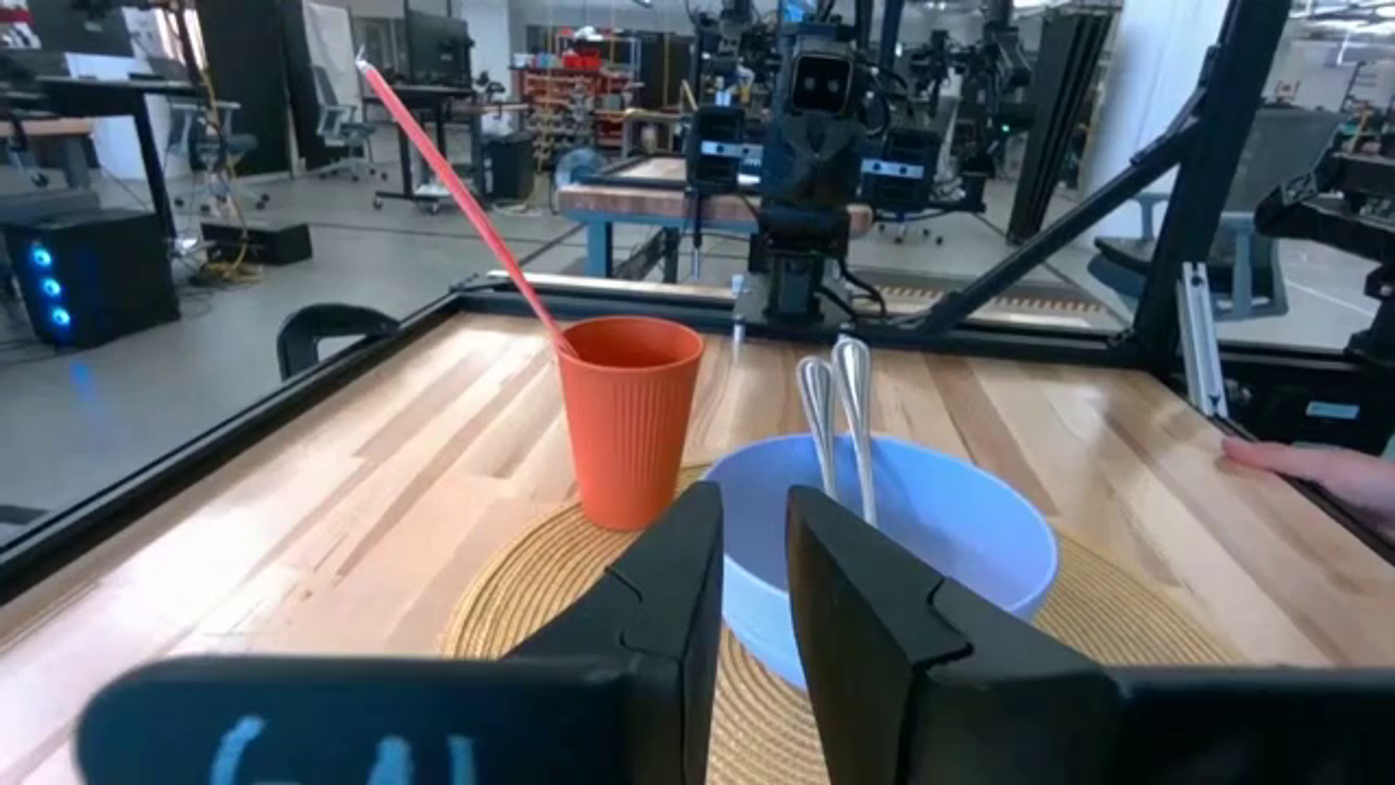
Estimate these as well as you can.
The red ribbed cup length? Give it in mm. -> 128 mm.
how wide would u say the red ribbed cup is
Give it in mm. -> 67 mm.
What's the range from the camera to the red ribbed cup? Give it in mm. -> 388 mm.
